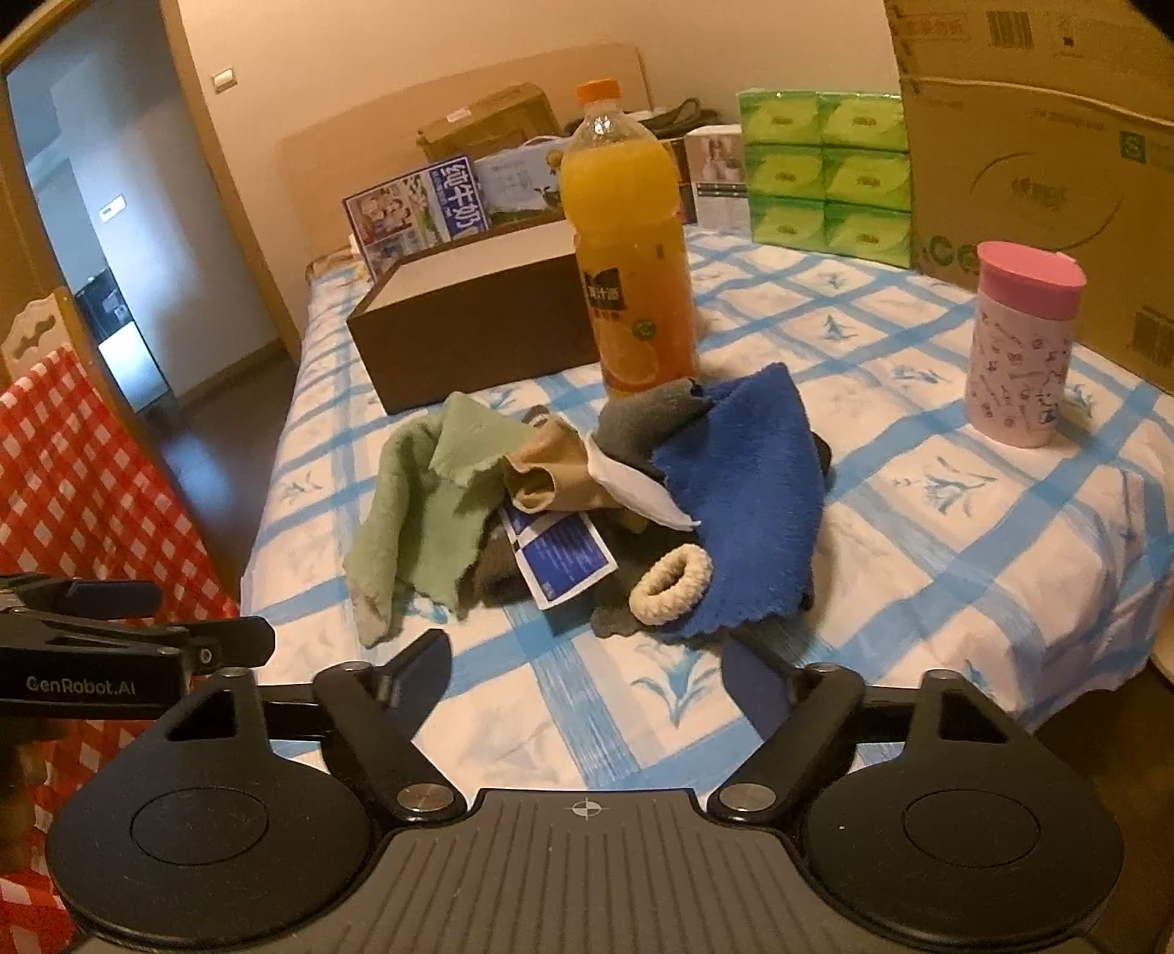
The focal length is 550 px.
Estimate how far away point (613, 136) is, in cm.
32.6
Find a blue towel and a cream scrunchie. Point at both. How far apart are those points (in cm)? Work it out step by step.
Blue towel: pixel (743, 468), depth ≈ 29.1 cm
Cream scrunchie: pixel (679, 577), depth ≈ 30.0 cm
Gap across the image ≈ 6.9 cm
Depth gap = 30.0 - 29.1 = 0.9 cm
Distance = √(gap across the image² + depth gap²) = √(6.9² + 0.9²) = 7.0 cm
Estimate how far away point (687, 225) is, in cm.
89.3
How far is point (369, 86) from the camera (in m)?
1.348
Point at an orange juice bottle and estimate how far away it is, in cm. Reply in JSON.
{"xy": [617, 177], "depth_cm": 33.4}
